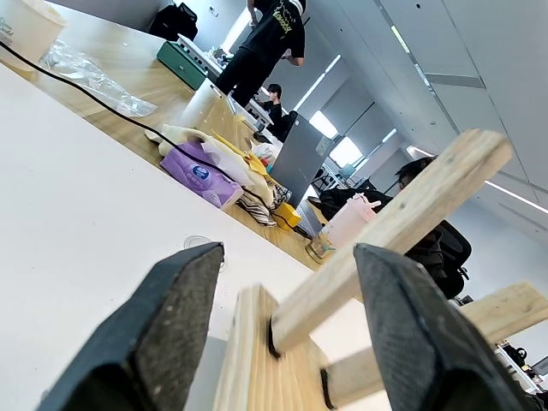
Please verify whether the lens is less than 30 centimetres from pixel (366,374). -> Yes.
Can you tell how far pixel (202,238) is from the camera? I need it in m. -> 0.310
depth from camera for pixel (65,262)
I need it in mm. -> 180
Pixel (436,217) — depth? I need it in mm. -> 126
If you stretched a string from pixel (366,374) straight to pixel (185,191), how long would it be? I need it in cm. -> 30.3
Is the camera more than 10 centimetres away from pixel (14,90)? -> Yes.
